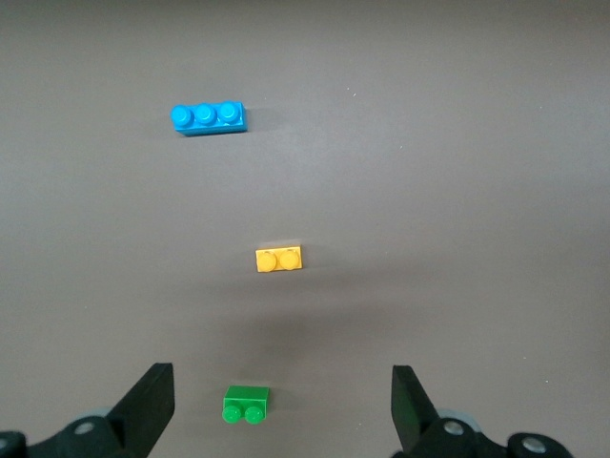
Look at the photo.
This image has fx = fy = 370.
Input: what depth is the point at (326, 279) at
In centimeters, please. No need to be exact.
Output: 56 cm
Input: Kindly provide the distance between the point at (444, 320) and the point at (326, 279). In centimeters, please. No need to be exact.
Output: 19 cm
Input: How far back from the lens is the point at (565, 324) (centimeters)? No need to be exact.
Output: 57 cm
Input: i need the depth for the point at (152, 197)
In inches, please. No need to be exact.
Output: 21 in
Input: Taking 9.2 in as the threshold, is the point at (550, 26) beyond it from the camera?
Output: yes
